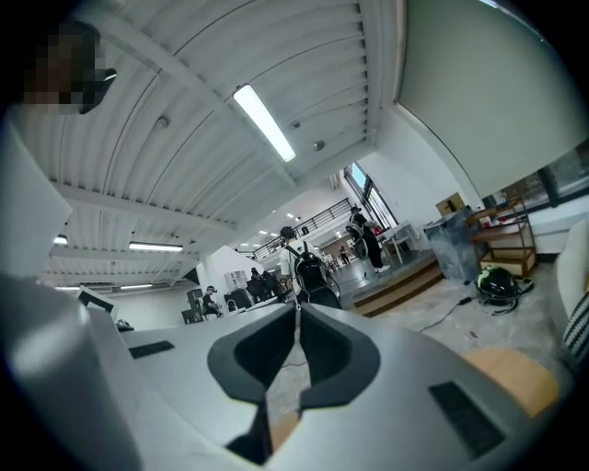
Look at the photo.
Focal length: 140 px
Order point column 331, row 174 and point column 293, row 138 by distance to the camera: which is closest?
Point column 293, row 138
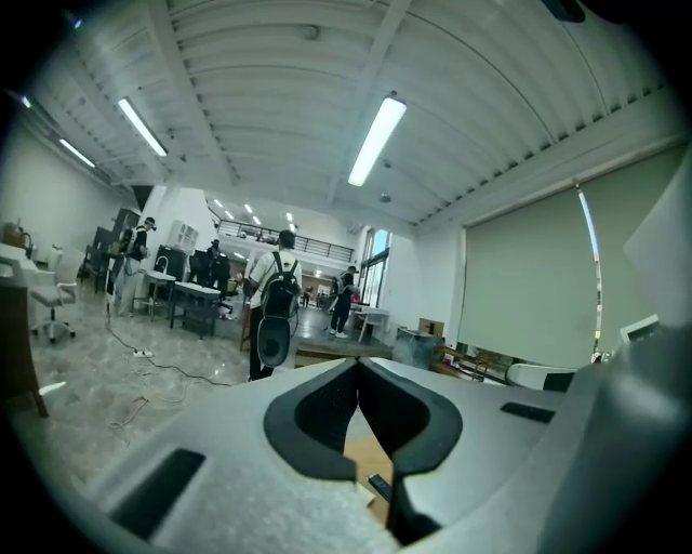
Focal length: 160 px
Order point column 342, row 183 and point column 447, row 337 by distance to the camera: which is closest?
Point column 447, row 337
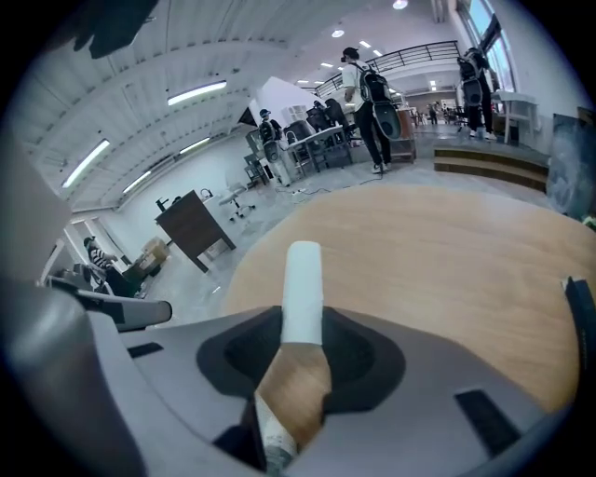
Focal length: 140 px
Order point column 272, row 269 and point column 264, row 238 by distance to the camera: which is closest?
Point column 272, row 269
